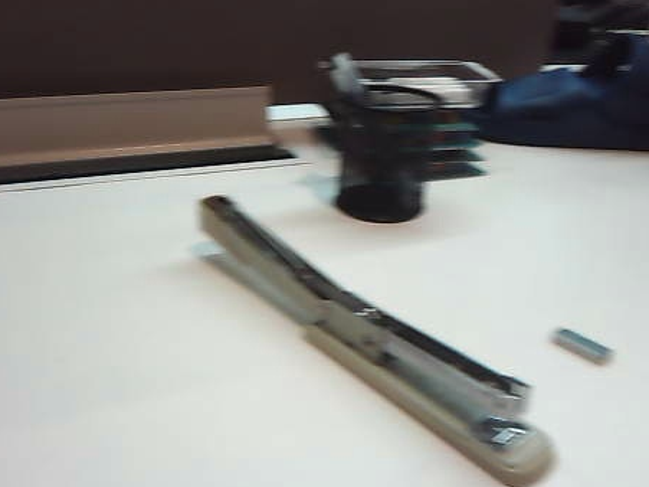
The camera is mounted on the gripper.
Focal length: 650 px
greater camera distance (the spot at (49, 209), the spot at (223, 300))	The spot at (49, 209)
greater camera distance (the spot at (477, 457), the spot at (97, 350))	The spot at (97, 350)
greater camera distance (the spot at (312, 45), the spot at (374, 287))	The spot at (312, 45)
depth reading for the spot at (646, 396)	36.9 cm
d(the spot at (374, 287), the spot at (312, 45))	41.7 cm
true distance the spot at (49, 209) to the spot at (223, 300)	21.3 cm
